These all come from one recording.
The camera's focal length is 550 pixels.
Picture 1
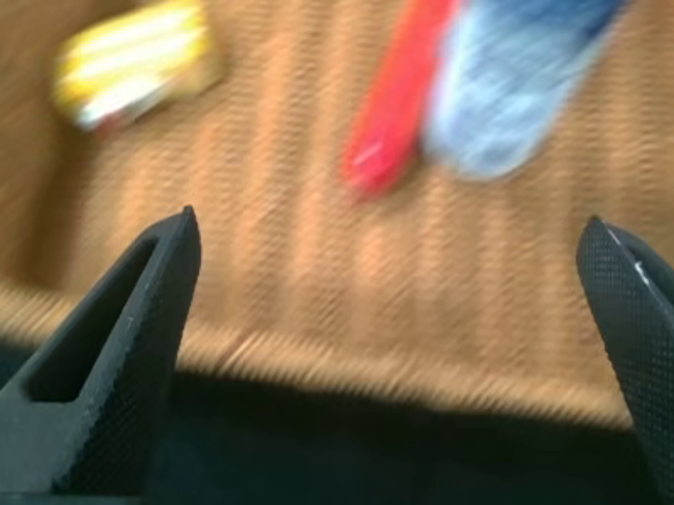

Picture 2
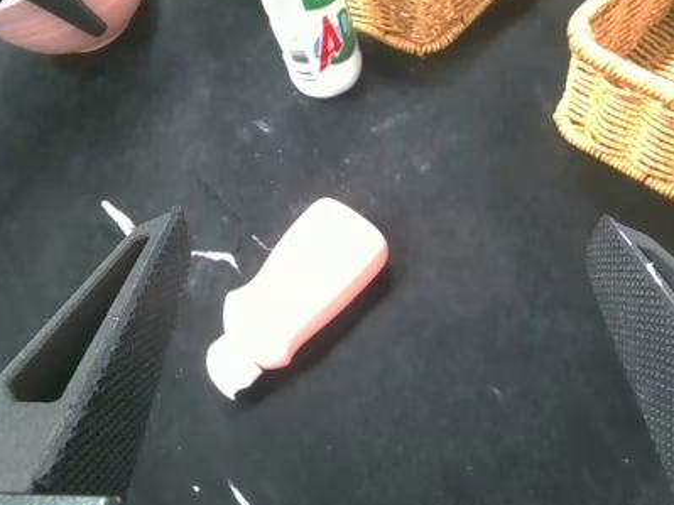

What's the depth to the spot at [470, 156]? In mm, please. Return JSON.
{"value_mm": 333}

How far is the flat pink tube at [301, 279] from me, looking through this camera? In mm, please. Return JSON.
{"value_mm": 292}

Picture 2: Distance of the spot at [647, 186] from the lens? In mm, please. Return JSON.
{"value_mm": 296}

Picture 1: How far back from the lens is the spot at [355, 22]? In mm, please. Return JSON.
{"value_mm": 285}

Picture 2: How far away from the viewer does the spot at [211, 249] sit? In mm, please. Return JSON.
{"value_mm": 347}

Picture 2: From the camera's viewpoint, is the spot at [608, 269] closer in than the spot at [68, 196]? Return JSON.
{"value": true}

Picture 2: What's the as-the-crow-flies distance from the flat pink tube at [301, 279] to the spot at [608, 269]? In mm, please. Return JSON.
{"value_mm": 196}

